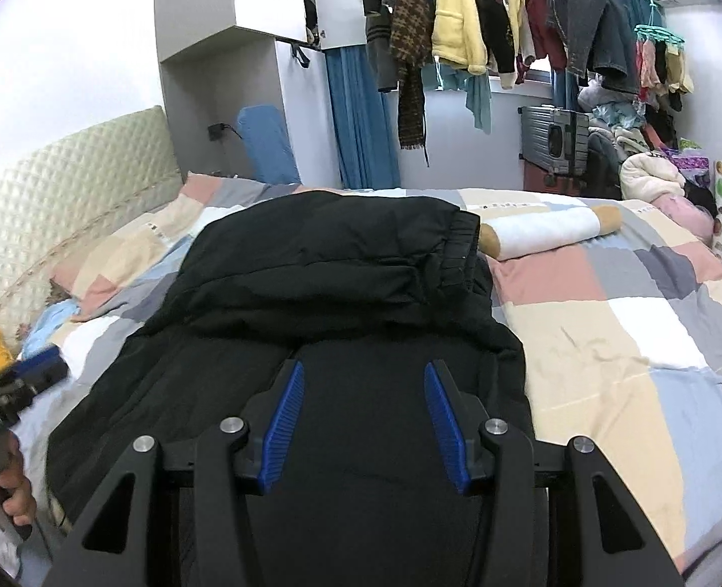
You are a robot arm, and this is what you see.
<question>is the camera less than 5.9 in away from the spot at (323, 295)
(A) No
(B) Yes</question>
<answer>A</answer>
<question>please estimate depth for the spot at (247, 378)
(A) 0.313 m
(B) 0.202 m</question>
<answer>A</answer>
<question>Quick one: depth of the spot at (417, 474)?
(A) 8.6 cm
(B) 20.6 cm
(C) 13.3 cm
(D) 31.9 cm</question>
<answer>B</answer>
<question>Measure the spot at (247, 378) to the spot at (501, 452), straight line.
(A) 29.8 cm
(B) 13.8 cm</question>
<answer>A</answer>
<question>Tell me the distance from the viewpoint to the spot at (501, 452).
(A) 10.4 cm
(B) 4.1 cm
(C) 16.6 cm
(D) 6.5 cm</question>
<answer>D</answer>
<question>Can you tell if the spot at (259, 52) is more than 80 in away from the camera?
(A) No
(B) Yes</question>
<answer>A</answer>
